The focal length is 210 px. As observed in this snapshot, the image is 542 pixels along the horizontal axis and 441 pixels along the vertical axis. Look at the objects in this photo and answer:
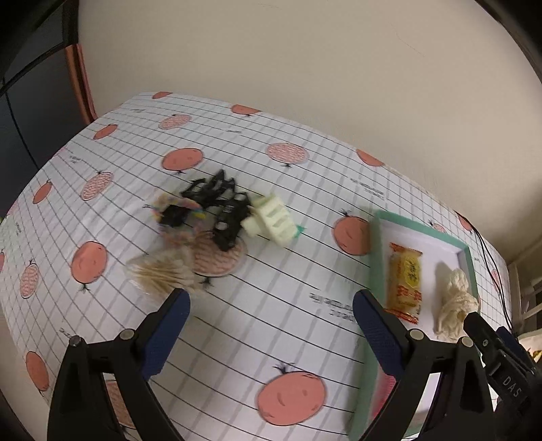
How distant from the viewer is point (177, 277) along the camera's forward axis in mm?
175

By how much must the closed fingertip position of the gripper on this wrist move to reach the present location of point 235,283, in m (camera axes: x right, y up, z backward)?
(-0.035, -0.017, -0.081)

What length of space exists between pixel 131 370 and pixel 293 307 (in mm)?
177

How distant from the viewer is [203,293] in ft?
0.603

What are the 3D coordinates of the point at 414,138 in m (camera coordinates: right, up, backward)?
(0.311, 0.204, -0.334)

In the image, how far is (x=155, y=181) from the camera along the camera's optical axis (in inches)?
10.63

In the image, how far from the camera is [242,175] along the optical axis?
0.961 ft

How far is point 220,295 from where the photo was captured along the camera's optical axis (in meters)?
0.202

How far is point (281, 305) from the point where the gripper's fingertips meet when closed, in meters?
0.085

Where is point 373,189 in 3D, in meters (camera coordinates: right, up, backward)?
(0.176, 0.074, -0.318)

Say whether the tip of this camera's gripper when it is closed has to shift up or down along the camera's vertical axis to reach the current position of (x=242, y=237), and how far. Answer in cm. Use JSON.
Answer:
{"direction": "up", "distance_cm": 2.9}

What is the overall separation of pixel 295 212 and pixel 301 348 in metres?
0.166

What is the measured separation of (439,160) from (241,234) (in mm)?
455

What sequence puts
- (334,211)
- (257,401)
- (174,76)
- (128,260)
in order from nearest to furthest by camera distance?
(257,401) < (128,260) < (334,211) < (174,76)

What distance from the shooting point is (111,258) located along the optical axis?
20.1 cm

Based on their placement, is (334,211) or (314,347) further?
(334,211)

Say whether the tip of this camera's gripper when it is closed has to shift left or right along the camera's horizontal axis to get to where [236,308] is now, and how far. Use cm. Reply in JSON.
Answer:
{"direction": "left", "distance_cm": 3.3}

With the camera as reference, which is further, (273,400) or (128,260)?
(128,260)

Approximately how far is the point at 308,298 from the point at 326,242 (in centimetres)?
7.7

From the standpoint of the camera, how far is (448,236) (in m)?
0.255

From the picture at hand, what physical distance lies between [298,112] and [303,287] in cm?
38.8

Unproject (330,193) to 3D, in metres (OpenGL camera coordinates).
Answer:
(0.091, 0.059, -0.297)

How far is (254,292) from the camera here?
0.685ft

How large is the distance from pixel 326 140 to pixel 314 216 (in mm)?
201

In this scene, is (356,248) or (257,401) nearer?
(257,401)

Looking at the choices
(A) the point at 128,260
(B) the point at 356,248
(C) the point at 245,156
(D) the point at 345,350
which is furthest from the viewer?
(C) the point at 245,156

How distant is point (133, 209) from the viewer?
0.792 ft
